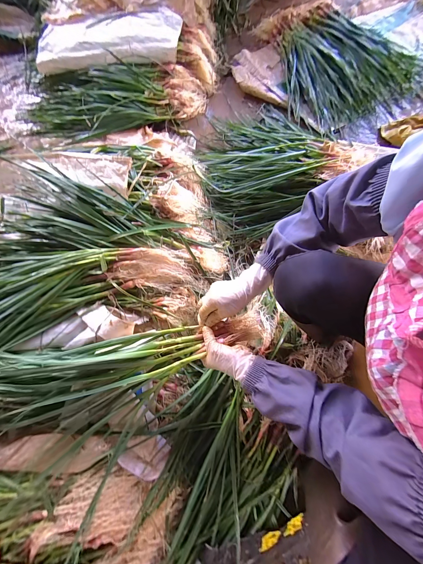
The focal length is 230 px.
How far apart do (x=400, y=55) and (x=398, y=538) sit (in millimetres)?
1463

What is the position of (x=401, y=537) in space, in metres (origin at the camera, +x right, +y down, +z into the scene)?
(0.172, 0.231, 0.214)

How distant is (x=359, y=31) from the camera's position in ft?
3.00

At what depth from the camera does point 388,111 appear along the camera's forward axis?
879 mm

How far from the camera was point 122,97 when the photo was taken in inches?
33.54

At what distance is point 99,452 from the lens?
460mm

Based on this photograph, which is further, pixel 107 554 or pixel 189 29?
pixel 189 29

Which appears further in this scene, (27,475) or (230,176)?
(230,176)

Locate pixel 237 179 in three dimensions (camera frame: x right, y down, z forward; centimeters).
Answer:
(8.9, -35.6, 77.8)

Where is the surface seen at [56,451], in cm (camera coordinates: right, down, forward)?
(-31.0, 33.8, 46.7)

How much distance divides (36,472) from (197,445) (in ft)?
1.06

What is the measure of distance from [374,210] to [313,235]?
9.2cm

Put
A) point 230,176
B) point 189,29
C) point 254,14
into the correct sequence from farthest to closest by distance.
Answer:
point 254,14 > point 189,29 > point 230,176

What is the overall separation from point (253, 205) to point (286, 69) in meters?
0.71

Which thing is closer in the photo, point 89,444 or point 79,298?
point 89,444

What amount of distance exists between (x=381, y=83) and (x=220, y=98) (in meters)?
0.64

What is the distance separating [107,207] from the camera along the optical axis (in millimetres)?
565

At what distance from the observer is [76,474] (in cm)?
46.3

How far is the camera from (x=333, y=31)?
90.1 cm

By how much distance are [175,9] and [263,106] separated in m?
0.49

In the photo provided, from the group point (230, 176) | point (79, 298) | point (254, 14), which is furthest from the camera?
point (254, 14)

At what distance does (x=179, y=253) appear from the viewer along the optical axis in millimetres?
582

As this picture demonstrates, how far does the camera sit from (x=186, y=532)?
1.625 ft
